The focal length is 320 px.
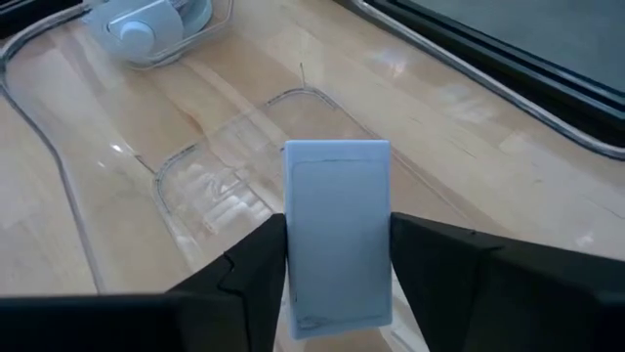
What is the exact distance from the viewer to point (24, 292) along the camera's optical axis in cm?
19.1

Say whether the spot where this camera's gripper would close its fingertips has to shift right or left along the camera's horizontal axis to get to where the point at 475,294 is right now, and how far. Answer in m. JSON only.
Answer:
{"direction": "right", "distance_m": 0.020}

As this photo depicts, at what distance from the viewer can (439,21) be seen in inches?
10.76

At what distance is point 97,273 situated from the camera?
0.195 meters

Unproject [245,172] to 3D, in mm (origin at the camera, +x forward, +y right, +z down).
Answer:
(226, -47, -2)

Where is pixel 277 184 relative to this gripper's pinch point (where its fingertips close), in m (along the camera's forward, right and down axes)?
(0.109, -0.033, -0.013)

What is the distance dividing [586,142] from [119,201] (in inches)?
12.77

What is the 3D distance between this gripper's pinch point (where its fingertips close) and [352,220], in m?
0.009

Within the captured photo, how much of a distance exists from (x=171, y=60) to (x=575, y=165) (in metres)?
0.335

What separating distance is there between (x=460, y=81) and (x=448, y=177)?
94 millimetres

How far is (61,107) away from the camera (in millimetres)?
278

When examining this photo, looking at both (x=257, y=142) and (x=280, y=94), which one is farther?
(x=280, y=94)

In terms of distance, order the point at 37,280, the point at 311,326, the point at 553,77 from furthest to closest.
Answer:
the point at 553,77
the point at 37,280
the point at 311,326

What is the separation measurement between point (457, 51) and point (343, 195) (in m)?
0.224

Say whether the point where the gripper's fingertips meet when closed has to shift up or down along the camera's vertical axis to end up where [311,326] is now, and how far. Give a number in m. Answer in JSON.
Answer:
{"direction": "down", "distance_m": 0.028}

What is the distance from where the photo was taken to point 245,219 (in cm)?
20.6

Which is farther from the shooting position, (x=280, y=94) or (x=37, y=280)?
(x=280, y=94)

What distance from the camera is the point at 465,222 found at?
0.631 feet

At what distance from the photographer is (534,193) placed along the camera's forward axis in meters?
0.199

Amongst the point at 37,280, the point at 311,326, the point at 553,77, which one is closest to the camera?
the point at 311,326

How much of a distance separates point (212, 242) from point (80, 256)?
3.39 inches

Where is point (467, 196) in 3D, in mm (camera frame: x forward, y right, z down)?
(202, 100, 13)

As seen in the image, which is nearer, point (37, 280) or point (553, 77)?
point (37, 280)

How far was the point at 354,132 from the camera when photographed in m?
0.237

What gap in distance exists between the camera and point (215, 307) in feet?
0.152

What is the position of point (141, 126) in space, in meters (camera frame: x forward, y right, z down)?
(0.258, -0.139, -0.040)

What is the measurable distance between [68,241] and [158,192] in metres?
0.063
